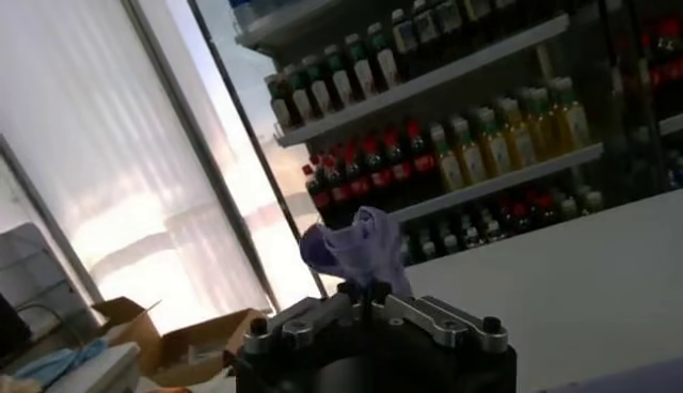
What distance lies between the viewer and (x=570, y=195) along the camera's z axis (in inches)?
43.80

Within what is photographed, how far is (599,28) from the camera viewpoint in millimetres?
843

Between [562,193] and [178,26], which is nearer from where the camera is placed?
[562,193]

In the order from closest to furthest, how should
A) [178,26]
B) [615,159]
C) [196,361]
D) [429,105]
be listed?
[615,159], [429,105], [178,26], [196,361]

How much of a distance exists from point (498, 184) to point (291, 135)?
66.6 centimetres

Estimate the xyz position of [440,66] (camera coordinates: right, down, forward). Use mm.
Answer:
(295, -403, 1047)

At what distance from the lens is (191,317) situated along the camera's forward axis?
2.307 metres

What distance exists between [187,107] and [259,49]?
2.689 feet

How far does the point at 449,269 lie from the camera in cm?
56.5

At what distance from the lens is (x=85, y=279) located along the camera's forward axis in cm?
233.9

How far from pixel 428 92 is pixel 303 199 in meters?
0.628

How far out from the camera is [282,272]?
2087mm

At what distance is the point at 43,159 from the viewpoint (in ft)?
6.898

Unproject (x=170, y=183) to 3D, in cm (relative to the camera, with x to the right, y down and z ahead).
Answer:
(-98.7, -11.0, 202.3)

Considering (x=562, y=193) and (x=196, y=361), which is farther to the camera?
(x=196, y=361)

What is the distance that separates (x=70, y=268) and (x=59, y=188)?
55.6cm

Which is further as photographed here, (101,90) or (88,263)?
(88,263)

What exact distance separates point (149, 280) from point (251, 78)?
166.3cm

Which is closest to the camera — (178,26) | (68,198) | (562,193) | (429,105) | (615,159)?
(615,159)

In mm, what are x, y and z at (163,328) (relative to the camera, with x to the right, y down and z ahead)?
(-1201, 851, 2364)

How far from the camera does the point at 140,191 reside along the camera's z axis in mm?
2070

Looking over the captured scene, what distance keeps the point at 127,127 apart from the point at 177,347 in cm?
137.2

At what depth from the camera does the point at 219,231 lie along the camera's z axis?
2.072m
